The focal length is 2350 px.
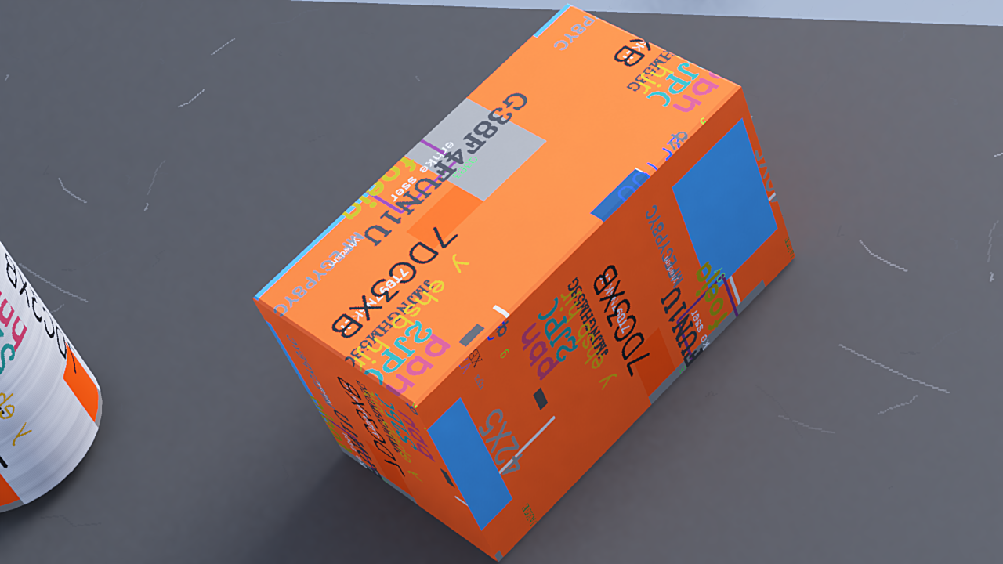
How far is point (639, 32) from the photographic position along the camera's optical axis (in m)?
0.751

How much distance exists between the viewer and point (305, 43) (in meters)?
0.796

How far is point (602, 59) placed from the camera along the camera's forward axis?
0.641 metres

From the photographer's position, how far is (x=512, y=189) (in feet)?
2.033

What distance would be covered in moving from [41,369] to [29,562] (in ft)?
0.190

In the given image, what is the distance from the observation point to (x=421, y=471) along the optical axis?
624 millimetres

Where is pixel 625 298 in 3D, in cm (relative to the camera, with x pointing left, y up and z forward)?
(-3.3, -0.4, 62.3)

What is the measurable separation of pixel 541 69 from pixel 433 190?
0.048 metres

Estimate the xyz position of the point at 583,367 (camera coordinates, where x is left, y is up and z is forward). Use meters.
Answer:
(-0.022, -0.023, 0.623)

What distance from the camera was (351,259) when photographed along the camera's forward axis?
62.1 cm

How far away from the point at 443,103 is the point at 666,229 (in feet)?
0.506

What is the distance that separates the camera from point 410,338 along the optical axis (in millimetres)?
596

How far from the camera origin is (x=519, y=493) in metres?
0.627

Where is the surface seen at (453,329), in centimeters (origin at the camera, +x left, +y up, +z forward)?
(1.2, -1.2, 59.4)

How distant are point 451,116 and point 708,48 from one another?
125mm

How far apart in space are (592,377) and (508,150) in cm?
6.5

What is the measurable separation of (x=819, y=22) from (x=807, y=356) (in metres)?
0.131

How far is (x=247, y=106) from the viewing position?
30.88 inches
